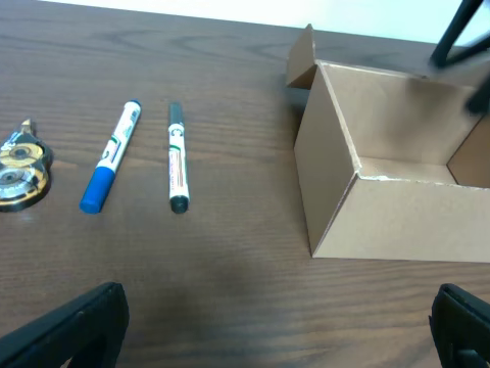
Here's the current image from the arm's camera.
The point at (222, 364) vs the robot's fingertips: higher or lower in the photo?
In the photo, the point at (222, 364) appears lower than the robot's fingertips.

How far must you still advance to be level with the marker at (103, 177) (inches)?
6.7 in from the fingertips.

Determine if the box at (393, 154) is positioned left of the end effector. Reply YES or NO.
NO

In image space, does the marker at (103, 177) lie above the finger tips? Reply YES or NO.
YES.

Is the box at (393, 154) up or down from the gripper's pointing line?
It's down in the gripper's frame.

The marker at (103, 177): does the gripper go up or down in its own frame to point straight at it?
The gripper should go down.

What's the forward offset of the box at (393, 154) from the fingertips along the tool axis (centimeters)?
Close to 27.8 cm.

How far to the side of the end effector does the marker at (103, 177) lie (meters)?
My estimate is 0.139 m left.

